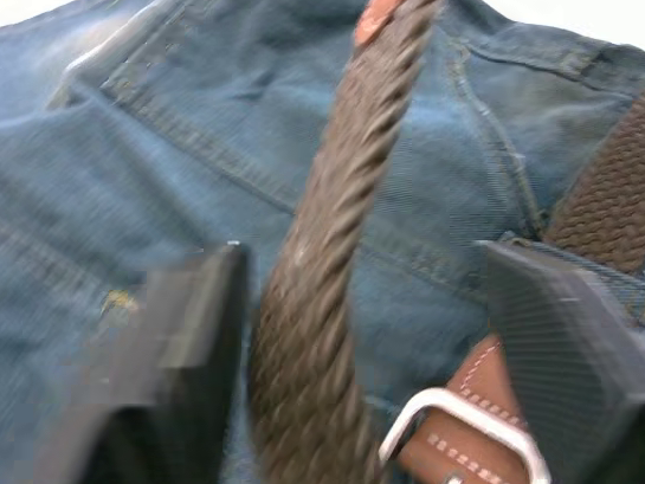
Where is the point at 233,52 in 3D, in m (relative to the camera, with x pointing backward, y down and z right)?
(-0.233, -0.096, -0.045)

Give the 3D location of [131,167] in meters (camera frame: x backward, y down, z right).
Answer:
(-0.213, -0.034, -0.087)

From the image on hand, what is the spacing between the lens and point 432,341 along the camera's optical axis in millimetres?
163

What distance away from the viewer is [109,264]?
0.653 ft

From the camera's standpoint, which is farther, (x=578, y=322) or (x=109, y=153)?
(x=109, y=153)

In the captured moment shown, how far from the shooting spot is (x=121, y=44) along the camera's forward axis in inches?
8.94

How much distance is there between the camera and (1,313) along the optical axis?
189mm

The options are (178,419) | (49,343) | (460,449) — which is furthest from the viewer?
(49,343)

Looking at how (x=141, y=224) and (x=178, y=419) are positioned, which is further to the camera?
(x=141, y=224)

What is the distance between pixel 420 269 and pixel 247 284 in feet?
0.351

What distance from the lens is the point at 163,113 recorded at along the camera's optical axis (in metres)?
0.219

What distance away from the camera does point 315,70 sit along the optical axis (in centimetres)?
23.1

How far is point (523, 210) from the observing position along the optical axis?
0.179 meters

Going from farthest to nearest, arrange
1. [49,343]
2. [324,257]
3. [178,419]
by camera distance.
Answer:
[49,343], [324,257], [178,419]

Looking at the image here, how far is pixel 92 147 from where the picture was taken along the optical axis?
0.213 metres

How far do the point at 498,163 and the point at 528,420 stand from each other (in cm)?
13.6

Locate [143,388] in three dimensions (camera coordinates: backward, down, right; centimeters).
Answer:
(-5.4, 1.7, -2.1)

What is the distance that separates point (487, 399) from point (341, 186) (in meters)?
0.083

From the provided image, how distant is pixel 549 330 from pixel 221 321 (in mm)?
48

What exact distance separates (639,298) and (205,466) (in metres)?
0.130

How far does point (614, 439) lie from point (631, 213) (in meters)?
0.116

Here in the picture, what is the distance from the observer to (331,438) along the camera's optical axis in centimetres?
6.8

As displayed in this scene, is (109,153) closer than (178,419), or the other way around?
(178,419)
